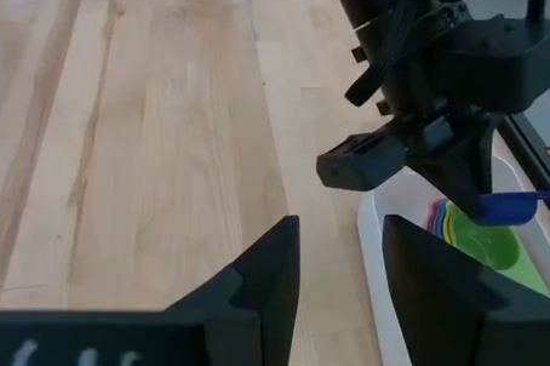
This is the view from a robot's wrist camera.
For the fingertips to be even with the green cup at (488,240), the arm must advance 17.3 centimetres.
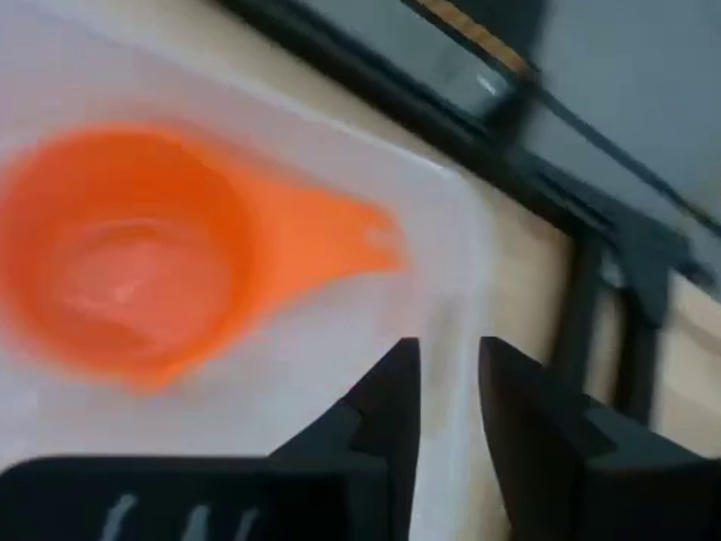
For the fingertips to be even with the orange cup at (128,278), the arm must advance 9.0 centimetres.
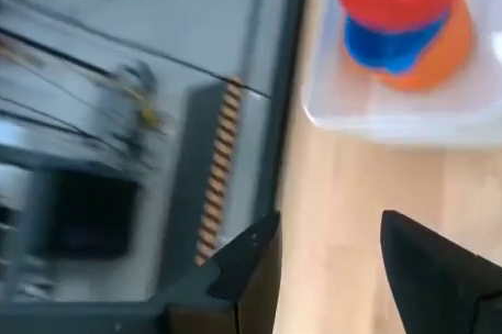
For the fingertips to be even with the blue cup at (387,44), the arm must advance 15.7 centimetres.
